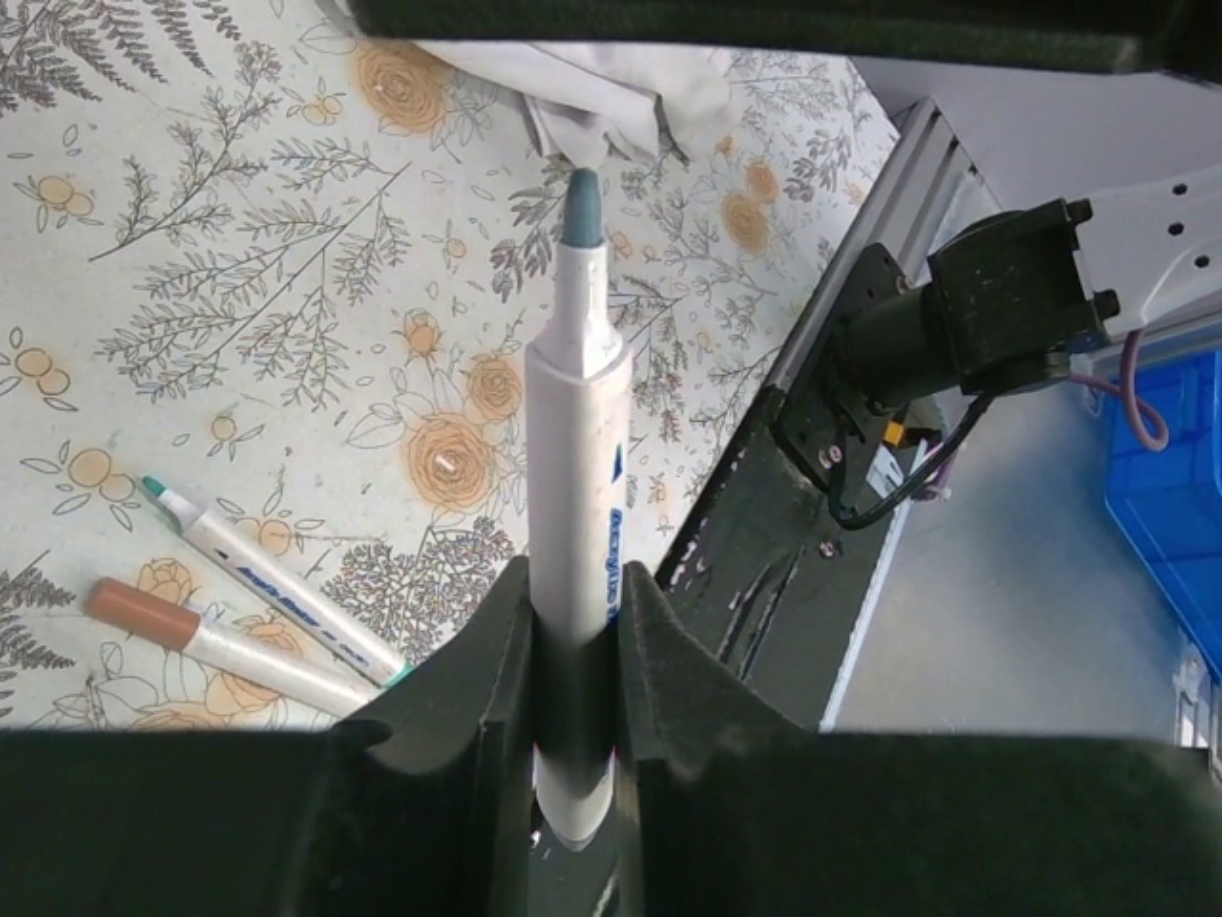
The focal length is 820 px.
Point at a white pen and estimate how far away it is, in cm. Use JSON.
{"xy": [579, 358], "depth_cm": 9.0}
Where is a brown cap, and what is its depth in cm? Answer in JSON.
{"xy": [130, 610], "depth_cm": 24.7}
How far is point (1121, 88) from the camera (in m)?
0.621
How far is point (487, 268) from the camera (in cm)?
37.0
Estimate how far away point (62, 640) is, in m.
0.242
